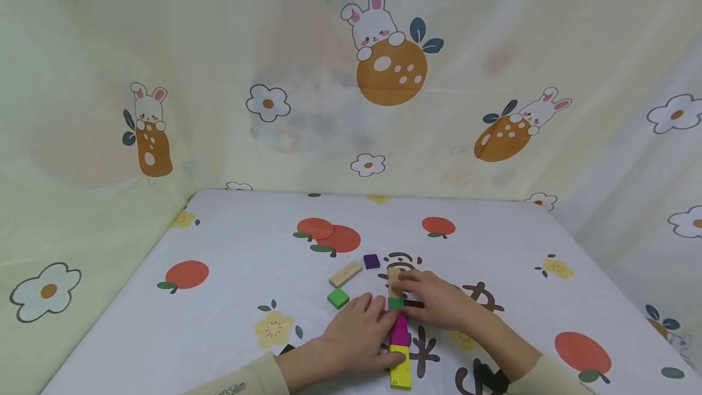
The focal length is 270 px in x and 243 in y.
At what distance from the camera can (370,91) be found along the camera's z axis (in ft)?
1.793

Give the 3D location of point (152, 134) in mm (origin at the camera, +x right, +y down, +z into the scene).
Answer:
(-394, -148, 568)

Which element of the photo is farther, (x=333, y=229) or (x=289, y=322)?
(x=333, y=229)

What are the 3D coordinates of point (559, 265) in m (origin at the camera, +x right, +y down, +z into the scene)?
(0.498, 0.170, 0.611)

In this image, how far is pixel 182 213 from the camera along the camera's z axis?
0.695 metres

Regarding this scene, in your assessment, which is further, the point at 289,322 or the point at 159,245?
the point at 159,245

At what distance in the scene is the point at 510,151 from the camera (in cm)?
68.2

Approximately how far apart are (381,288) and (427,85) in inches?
17.99

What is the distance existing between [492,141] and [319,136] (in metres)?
0.418

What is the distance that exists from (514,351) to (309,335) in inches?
11.92

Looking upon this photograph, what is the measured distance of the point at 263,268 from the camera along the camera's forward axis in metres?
0.570

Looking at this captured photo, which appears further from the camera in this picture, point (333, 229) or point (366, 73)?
point (333, 229)

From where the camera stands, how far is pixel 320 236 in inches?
25.57

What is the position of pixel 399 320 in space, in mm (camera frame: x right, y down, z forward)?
(105, 237, 470)

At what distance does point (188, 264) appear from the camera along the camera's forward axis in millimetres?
571

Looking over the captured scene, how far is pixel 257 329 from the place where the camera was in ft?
1.535

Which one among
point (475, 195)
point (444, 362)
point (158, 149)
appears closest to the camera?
point (444, 362)

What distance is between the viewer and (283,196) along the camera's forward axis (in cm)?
77.3

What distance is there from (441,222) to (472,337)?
373 mm

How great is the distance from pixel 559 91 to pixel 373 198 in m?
0.489

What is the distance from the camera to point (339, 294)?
0.517m

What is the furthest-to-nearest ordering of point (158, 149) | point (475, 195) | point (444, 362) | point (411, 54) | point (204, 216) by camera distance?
point (475, 195), point (204, 216), point (158, 149), point (411, 54), point (444, 362)

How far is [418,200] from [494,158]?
0.750 feet
